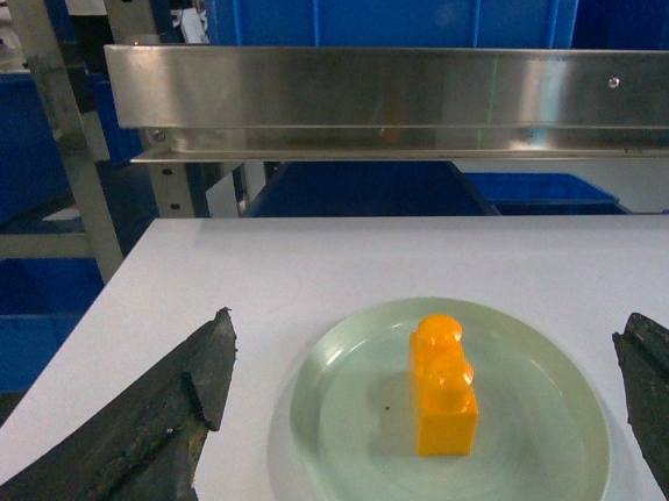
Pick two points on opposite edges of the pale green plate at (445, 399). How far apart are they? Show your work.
Actual span: about 18.1 cm
Opposite edges: (291, 399), (595, 399)
Apparent span = 595 - 291 = 304 px
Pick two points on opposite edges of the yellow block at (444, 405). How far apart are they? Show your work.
Actual span: about 7.8 cm
Opposite edges: (436, 314), (449, 455)
Apparent span = sqrt((449 - 436)^2 + (455 - 314)^2) = 142 px
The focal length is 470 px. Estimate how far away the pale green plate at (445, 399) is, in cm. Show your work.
Distance from the camera = focal length * actual span / apparent span = 470 * 18.1 / 304 = 28.0 cm
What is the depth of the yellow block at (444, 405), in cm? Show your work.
Distance from the camera = focal length * actual span / apparent span = 470 * 7.8 / 142 = 25.8 cm
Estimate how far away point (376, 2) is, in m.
0.392
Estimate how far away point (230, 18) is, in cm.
39.9
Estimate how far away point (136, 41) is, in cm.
48.9
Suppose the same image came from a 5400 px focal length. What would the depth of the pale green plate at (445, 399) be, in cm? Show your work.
Distance from the camera = focal length * actual span / apparent span = 5400 * 18.1 / 304 = 321.5 cm
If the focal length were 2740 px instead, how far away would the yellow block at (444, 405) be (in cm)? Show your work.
Distance from the camera = focal length * actual span / apparent span = 2740 * 7.8 / 142 = 150.5 cm
